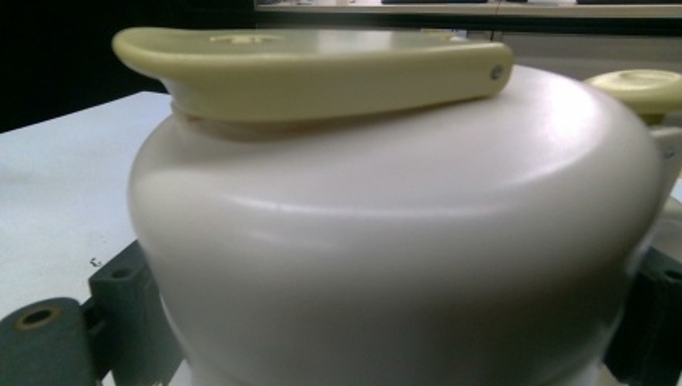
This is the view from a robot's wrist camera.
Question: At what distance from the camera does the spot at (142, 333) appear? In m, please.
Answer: about 0.064 m

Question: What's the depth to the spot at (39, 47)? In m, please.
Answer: about 0.802 m

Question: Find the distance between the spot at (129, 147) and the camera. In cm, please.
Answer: about 41.0 cm

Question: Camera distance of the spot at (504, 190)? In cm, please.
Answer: about 4.9 cm

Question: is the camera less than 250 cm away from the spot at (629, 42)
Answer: yes

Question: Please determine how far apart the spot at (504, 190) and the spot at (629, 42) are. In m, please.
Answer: about 1.496 m

